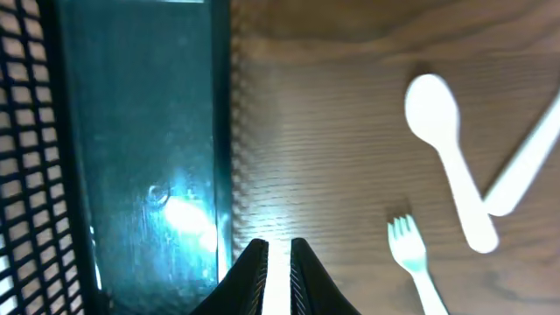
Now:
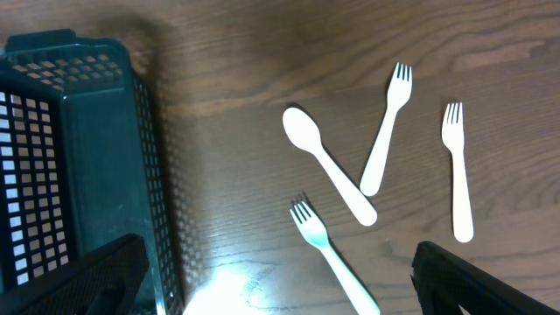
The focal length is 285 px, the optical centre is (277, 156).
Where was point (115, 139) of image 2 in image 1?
[137, 83]
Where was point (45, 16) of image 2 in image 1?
out of view
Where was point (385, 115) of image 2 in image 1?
[550, 104]
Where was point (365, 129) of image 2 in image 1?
[515, 121]
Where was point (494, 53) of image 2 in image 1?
out of view
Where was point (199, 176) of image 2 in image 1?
[263, 157]
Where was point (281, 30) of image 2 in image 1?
out of view
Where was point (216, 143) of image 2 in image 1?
[295, 111]
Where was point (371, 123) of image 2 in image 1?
[527, 113]
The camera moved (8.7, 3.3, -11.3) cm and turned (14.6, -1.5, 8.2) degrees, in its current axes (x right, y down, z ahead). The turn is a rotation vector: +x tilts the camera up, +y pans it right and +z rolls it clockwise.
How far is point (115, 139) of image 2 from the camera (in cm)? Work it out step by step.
Same point in image 1: (137, 83)
Lens distortion: small
Corrected for the turn = (137, 83) rotated by (-14.6, 1.5, -8.2) degrees = (146, 177)
Disparity in y = 177 - 139 = 38 px
Pixels from centre = 177 - 156 = 21 px
Depth = (focal length · move down - pixels from centre · move ahead) / disparity = (285 · 3.3 - 21 · (-11.3)) / 38 = (940.5 - (-237.3)) / 38 = 1177.8 / 38 = 31.0 cm
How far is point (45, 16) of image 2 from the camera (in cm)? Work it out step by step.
Same point in image 1: out of view, so can't triangulate
Depth by eye ≈ 31.8 cm
